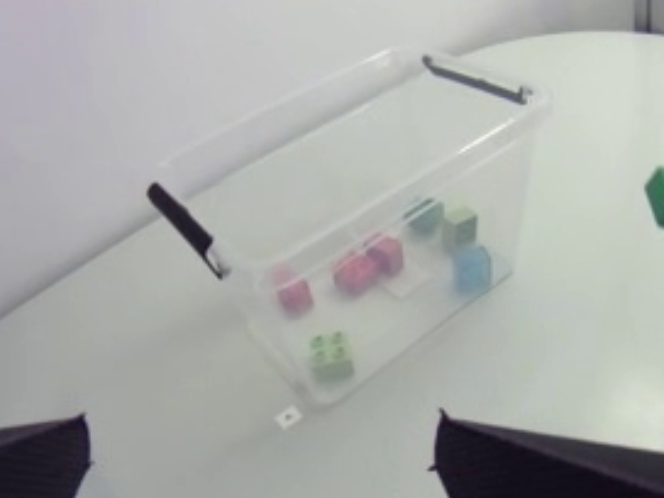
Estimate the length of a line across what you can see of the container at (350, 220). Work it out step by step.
Physical size: about 23.5 cm
Edge pixels: (305, 88), (465, 307)
Size in pixels = sqrt((465 - 305)^2 + (307 - 88)^2) = 271 px
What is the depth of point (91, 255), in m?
0.704
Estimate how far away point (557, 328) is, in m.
0.419
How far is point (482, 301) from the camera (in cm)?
46.7
